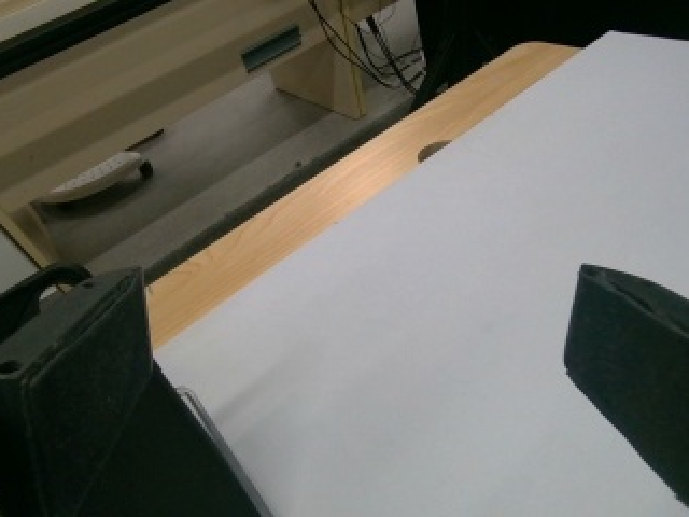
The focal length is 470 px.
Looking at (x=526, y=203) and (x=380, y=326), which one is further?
(x=526, y=203)

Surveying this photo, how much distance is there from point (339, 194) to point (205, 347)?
0.203 m

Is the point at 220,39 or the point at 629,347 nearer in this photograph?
the point at 629,347

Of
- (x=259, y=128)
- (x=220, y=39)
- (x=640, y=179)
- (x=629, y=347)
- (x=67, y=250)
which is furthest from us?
(x=259, y=128)

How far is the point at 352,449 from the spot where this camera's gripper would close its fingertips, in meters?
0.180

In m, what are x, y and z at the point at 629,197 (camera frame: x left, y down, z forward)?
(-0.208, -0.045, 0.357)

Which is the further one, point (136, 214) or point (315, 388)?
point (136, 214)

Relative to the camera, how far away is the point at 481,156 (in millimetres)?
425

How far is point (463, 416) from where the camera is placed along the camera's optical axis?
265 mm

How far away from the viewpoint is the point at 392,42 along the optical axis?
2038 mm

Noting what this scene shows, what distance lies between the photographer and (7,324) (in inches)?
7.33

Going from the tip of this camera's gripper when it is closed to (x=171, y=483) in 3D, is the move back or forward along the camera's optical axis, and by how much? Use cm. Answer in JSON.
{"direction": "forward", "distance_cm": 10.2}

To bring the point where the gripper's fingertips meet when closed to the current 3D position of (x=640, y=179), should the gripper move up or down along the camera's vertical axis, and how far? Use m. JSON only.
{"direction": "up", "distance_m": 0.066}

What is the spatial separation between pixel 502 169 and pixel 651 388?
13.88 inches

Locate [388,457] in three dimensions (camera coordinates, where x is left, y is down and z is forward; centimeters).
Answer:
(-2.4, 10.8, 25.6)

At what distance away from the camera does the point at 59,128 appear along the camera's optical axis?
3.699ft

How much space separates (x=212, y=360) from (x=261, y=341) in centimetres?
3.7

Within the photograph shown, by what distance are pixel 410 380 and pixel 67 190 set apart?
1.666 m

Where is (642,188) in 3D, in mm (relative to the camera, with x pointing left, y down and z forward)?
(-219, -52, 361)

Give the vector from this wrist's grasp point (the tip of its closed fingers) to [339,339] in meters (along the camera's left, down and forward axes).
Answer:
(0.005, 0.047, 0.202)

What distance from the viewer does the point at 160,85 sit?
4.071ft

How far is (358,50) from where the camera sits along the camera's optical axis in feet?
5.809

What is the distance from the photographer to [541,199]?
1.226 ft

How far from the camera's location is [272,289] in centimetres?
35.9

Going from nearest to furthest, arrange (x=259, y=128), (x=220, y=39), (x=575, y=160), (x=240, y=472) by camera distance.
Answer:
(x=240, y=472), (x=575, y=160), (x=220, y=39), (x=259, y=128)

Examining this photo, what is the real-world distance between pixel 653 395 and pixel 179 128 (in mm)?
2156

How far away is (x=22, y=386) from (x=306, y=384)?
0.251 m
